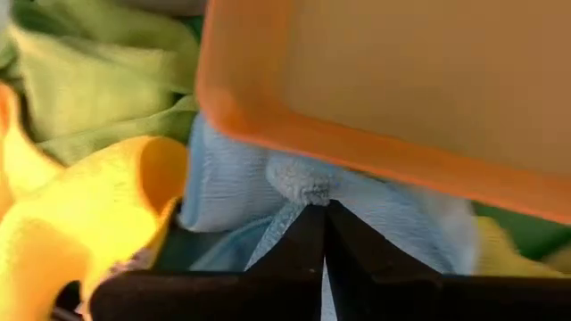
Would you say point (337, 133) lies more than 10 centimeters from where the camera is?
A) Yes
B) No
=> A) Yes
Less than 7.6 centimeters from the camera: is that where point (20, 185) is?
A) No
B) Yes
=> A) No
Could you estimate how far the light blue microfiber towel at (227, 191) is from the camera?
A) 11.7 centimeters
B) 6.6 centimeters
=> A) 11.7 centimeters
How far back is point (265, 94) relative to point (376, 209), as seen by the camera?
A) 4.2 centimeters
B) 2.6 centimeters
=> A) 4.2 centimeters
